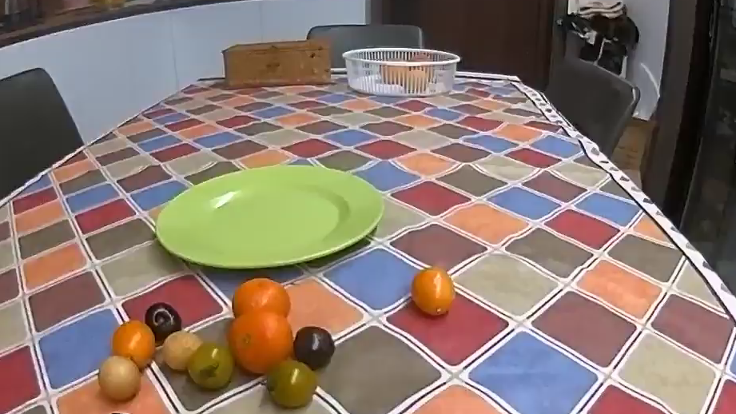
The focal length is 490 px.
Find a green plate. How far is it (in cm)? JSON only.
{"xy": [265, 215], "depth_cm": 49.3}
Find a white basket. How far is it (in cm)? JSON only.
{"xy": [376, 71], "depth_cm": 95.8}
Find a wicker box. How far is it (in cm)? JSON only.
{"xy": [284, 60], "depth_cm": 108.5}
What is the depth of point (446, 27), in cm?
233.8
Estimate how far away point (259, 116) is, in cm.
86.2
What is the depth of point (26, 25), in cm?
138.8
